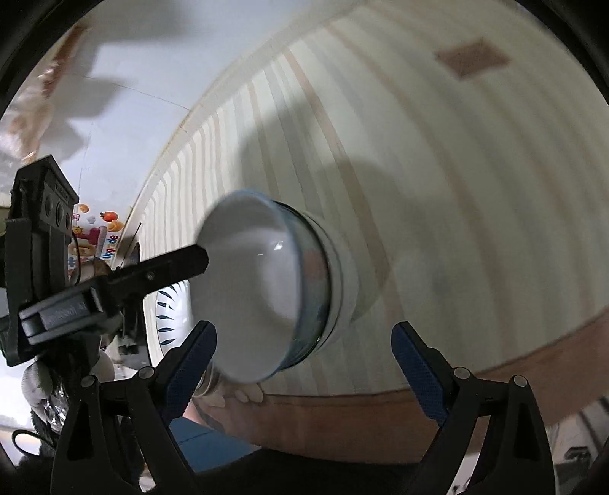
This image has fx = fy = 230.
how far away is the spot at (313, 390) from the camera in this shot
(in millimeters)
About 207 millimeters.
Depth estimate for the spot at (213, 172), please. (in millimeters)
I'd say 337 millimeters.
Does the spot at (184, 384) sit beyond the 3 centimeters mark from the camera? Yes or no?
yes
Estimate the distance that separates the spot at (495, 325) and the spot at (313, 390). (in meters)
That's roughly 0.17 meters.
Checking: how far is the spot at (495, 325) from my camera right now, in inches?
The camera is 5 inches from the spot at (495, 325).
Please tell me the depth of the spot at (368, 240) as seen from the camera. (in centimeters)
I'd estimate 19 centimeters.
